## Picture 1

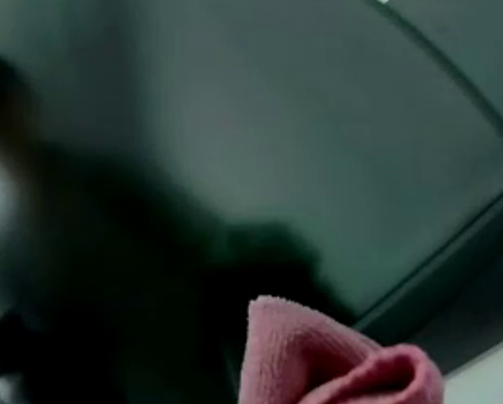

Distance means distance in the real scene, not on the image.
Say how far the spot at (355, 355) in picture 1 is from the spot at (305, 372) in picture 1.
Approx. 1.9 cm
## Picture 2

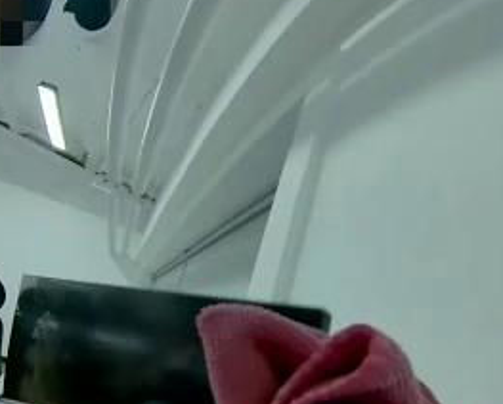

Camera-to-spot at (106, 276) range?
Approx. 362.7 cm
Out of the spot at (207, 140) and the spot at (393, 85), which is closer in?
The spot at (393, 85)
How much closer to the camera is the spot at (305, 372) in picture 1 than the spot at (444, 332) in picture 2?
11.4 cm
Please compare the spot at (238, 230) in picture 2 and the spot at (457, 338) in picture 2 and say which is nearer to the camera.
The spot at (457, 338) in picture 2
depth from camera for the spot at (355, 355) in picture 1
Approx. 8.4 cm
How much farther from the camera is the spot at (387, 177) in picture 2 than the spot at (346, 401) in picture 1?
29.0 cm
